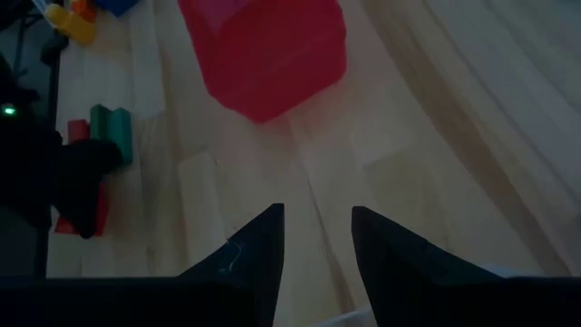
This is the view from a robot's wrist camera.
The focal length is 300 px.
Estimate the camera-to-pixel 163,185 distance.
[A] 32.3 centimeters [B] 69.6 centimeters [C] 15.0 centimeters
A
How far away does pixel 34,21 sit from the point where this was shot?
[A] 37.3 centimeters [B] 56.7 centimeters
B
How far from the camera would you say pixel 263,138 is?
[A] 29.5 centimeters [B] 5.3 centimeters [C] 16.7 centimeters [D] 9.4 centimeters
A
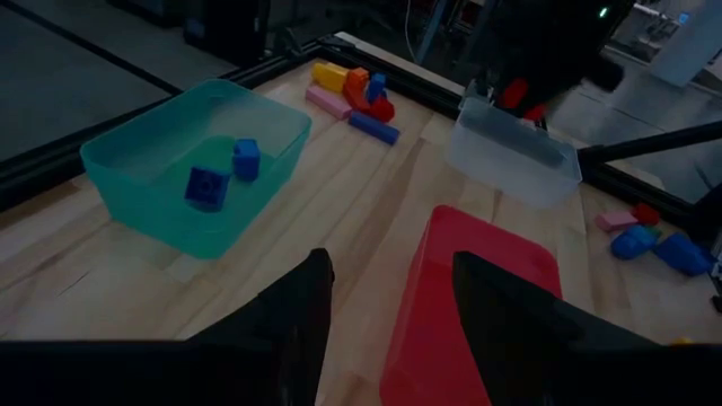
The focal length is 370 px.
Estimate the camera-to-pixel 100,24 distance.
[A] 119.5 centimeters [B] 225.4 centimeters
B
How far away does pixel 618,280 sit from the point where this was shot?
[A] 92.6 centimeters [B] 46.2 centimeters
B
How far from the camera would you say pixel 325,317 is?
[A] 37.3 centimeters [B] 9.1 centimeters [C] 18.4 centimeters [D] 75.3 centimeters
B
